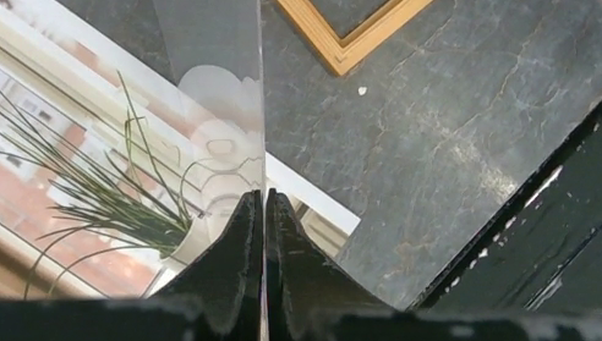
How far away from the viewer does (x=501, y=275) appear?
1.484 ft

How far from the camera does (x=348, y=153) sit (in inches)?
17.02

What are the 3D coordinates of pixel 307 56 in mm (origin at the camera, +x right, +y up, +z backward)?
(5, 91, -420)

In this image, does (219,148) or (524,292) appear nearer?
(219,148)

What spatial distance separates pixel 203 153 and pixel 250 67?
0.253 ft

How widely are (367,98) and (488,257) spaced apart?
16.6cm

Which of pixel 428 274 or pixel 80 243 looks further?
pixel 428 274

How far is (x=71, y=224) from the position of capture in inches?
16.15

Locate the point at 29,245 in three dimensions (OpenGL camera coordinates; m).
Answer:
(-0.213, -0.058, -0.407)

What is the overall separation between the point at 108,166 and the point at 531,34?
13.96 inches

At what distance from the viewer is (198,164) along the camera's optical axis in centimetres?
41.9

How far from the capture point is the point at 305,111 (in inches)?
16.76

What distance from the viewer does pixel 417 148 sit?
1.429 feet

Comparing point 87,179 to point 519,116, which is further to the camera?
point 519,116

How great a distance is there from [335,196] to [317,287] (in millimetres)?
353

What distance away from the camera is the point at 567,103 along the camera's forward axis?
0.44m

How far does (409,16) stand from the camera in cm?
40.5

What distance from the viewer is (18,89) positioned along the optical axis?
1.313ft

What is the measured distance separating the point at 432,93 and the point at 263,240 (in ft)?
1.15

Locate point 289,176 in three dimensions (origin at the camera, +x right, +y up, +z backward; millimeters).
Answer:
(-10, -4, -428)

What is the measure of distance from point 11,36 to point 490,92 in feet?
1.26
